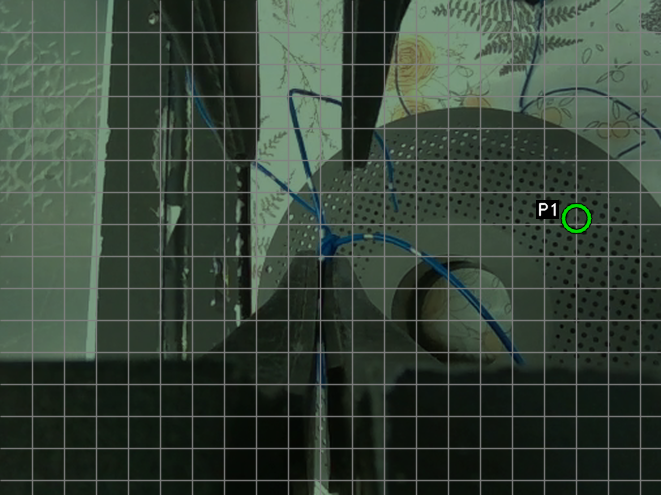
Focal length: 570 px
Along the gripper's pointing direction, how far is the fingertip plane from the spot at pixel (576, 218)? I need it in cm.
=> About 7.1 centimeters.
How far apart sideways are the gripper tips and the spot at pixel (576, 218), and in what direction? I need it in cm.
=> Right by 11.2 centimeters.
